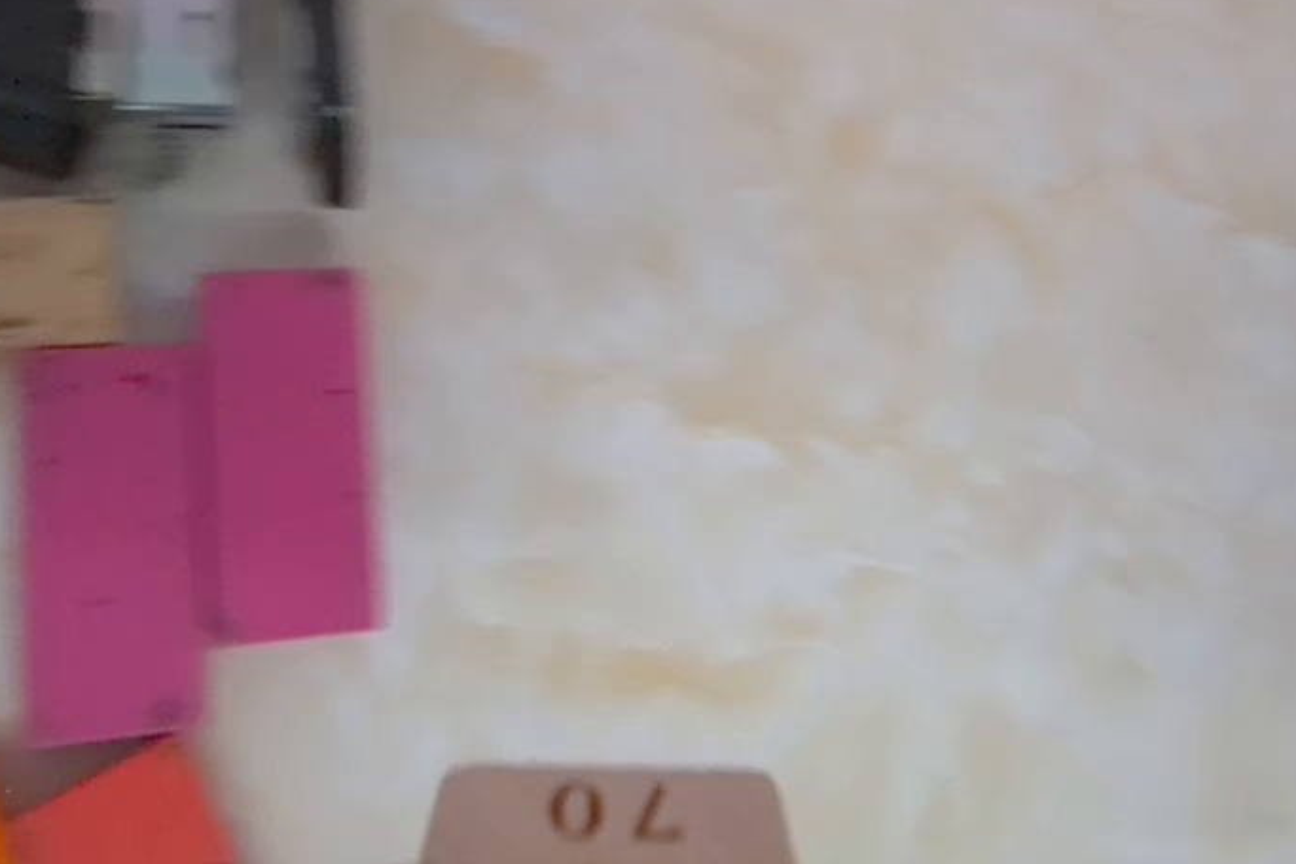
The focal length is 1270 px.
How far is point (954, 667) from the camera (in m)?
0.267
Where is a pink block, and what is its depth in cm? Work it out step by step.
Pixel: (105, 402)
Endpoints: (19, 546), (199, 544)
Size in pixels = sqrt((199 - 19)^2 + (546 - 544)^2) = 180 px
Actual size: about 2.8 cm
Distance = focal length * actual size / size in pixels = 1270 * 2.8 / 180 = 19.8 cm
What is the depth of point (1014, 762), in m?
0.268
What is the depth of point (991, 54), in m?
0.293
